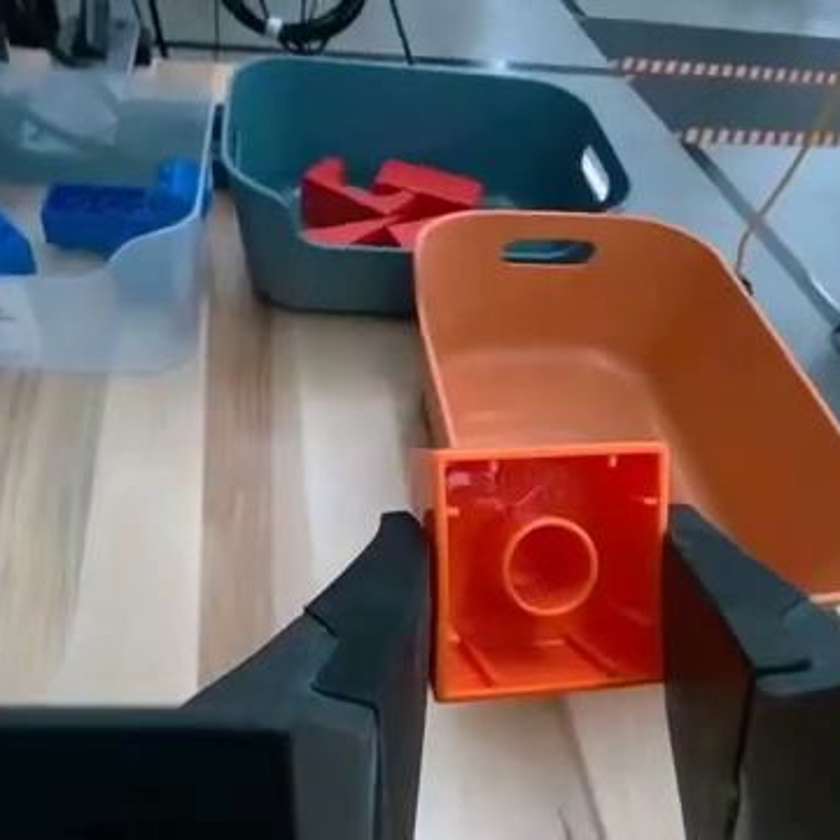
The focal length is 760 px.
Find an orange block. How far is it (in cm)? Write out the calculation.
Position in the image: (549, 568)
Endpoints: (547, 449), (554, 692)
Span in the image = √((554 − 547)² + (692 − 449)²) = 243 px
True span ≈ 3.0 cm
Depth = focal length × true span / span in the image = 760 × 3.0 / 243 = 9.4 cm
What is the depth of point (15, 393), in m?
0.337
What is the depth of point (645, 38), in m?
3.216
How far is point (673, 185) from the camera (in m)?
2.345
